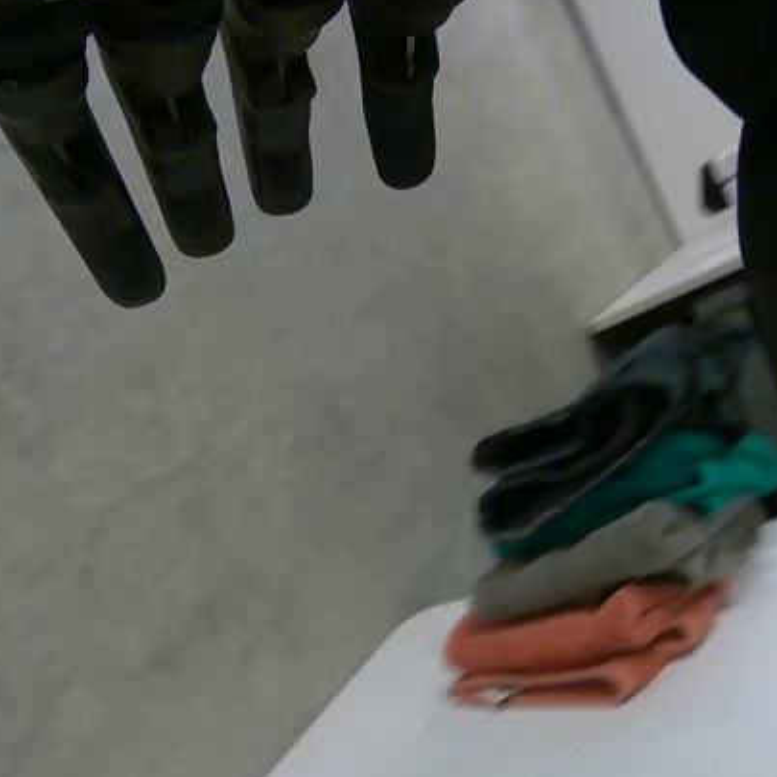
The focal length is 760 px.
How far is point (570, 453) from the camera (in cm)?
58.9
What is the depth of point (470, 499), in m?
1.16
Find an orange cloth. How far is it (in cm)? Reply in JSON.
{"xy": [597, 657], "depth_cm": 55.8}
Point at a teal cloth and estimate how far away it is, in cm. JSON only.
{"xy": [705, 470], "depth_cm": 55.0}
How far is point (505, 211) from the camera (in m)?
1.57
